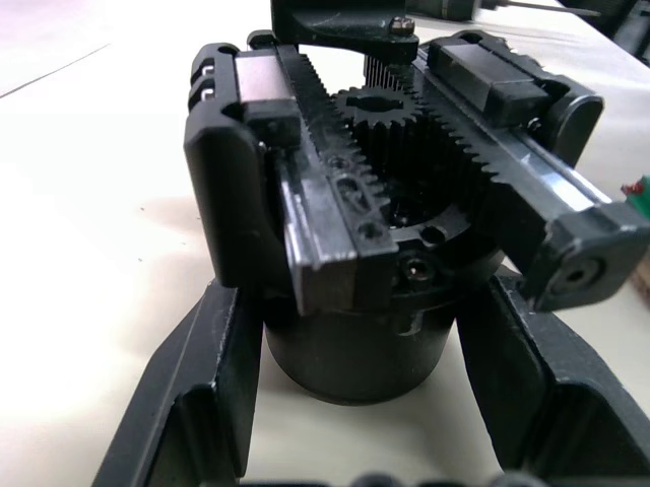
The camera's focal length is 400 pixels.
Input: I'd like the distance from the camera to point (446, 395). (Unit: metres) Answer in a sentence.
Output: Measured from the camera, point (446, 395) is 0.093 m away.
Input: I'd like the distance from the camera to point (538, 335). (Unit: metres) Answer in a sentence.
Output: Measured from the camera, point (538, 335) is 0.063 m away.
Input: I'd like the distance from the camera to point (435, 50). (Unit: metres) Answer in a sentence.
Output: Measured from the camera, point (435, 50) is 0.073 m away.
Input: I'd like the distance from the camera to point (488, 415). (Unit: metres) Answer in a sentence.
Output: Measured from the camera, point (488, 415) is 0.074 m away.
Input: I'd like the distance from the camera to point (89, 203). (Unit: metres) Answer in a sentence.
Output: Measured from the camera, point (89, 203) is 0.149 m away.
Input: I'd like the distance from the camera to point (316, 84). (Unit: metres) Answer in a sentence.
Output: Measured from the camera, point (316, 84) is 0.071 m away.
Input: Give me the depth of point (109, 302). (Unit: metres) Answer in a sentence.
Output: In this image, the depth of point (109, 302) is roughly 0.112 m.
